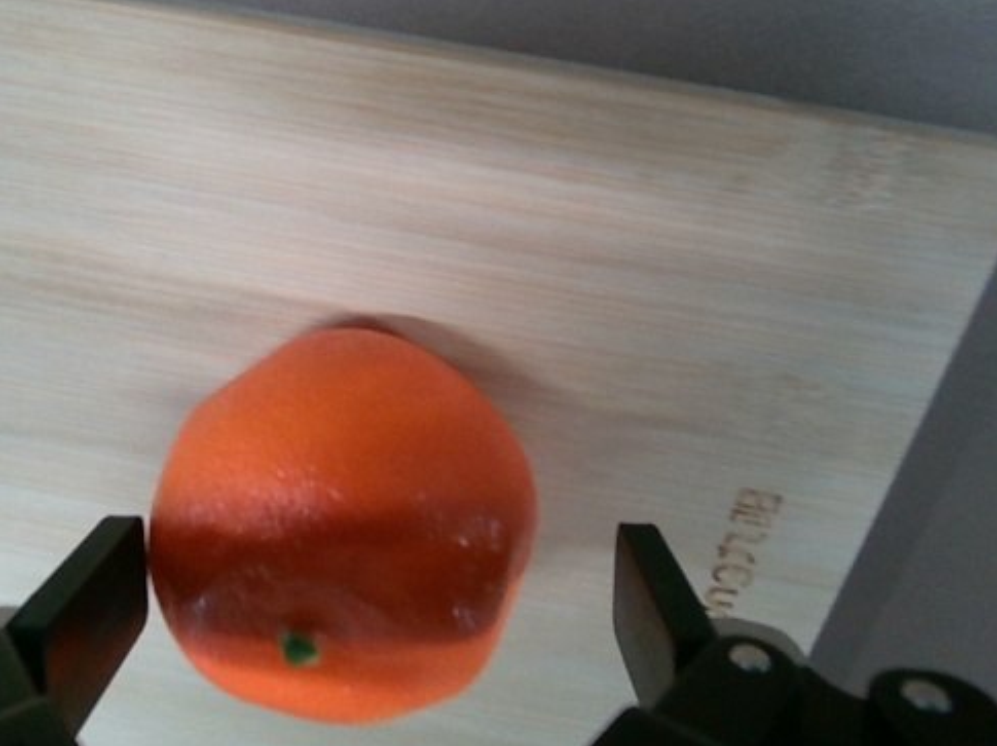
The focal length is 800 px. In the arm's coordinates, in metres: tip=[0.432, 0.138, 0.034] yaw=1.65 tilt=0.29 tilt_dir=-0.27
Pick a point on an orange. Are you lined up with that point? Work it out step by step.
Orange: at (344, 527)
Where the gripper would land: (382, 566)
Error right in the image ≈ -0.002 m
Error up in the image ≈ 0.030 m
Image right, in the arm's axes = (cos(yaw), sin(yaw)) = (cos(1.65), sin(1.65)) = (-0.079, 0.997)
Image up, in the arm's axes = (-sin(yaw), cos(yaw)) = (-0.997, -0.079)
Move = error right × image right + error up × image up = -0.002 × (-0.079, 0.997) + 0.030 × (-0.997, -0.079) = (-0.030, -0.004) m
Goal = tip + move = (0.432, 0.138) + (-0.030, -0.004) = (0.402, 0.134) m
Distance to move = √((-0.030)² + (-0.004)²) = 0.030 m
Lined up (within 0.02 m)? 0.030 ≥ 0.02, so no
